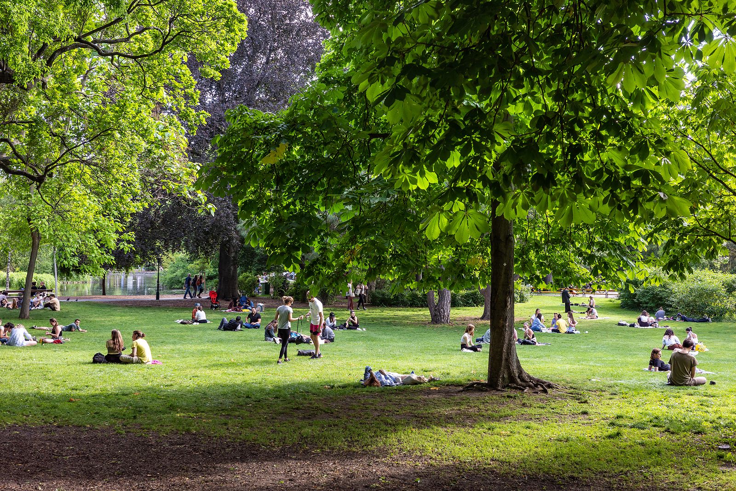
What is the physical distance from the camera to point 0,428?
7586 mm

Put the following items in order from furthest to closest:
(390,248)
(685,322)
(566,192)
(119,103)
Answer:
(685,322) > (119,103) > (390,248) > (566,192)

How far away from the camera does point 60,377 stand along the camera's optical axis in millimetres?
11492

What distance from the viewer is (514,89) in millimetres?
4531

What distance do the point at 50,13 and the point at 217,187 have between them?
6706mm

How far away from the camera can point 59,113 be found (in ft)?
39.4

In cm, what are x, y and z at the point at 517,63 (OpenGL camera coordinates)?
(109, 133, -407)

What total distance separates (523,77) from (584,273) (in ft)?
26.1

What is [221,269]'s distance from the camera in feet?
120

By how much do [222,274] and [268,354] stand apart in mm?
21828

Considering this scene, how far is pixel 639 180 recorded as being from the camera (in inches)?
168

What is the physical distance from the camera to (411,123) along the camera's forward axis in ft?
13.6

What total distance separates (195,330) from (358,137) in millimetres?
16713

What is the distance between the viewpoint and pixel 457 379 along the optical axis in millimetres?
11930

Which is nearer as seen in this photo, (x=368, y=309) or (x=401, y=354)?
(x=401, y=354)

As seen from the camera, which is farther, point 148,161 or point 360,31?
point 148,161

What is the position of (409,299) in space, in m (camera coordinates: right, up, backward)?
(2.55, -3.36, -34.56)

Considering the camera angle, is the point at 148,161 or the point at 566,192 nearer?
the point at 566,192

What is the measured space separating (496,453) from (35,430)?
20.2 feet

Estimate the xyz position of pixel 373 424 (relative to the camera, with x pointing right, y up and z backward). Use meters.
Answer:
(0.08, -2.59, -8.06)

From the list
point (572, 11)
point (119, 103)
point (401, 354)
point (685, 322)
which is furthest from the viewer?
point (685, 322)

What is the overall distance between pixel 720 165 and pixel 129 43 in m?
13.0

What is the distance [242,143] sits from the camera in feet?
24.7
